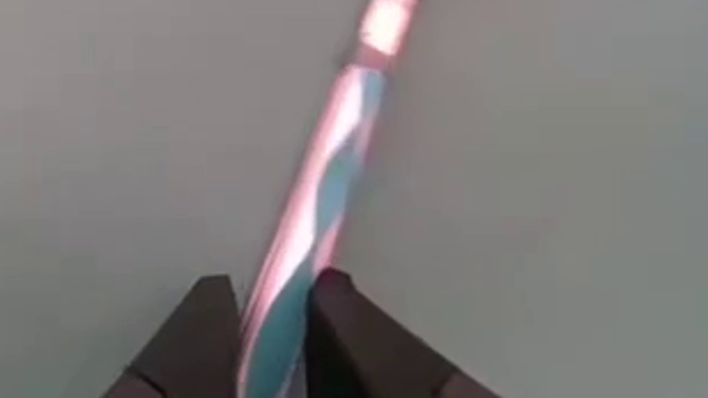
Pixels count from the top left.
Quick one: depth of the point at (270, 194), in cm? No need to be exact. ~11 cm
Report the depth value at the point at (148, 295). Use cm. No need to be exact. ~10 cm
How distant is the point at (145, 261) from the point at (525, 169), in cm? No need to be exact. ~6 cm
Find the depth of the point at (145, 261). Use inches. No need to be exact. ~4 in
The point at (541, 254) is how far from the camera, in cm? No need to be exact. ~13 cm
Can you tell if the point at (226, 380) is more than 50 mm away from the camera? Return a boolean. true
